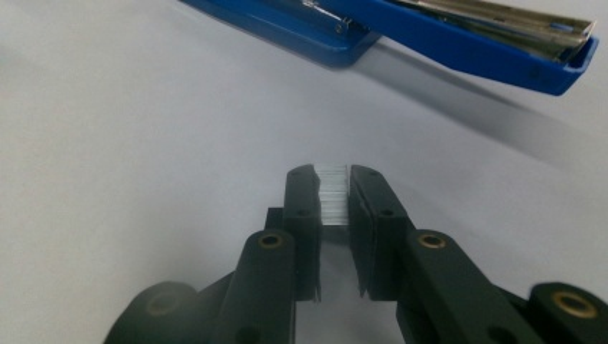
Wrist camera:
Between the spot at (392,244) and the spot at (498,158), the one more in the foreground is the spot at (392,244).
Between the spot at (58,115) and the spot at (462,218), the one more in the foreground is the spot at (462,218).
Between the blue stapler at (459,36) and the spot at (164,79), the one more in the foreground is the blue stapler at (459,36).
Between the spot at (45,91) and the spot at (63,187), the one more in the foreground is the spot at (63,187).
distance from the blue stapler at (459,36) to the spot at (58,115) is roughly eighteen centimetres
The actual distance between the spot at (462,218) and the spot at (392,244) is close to six centimetres.
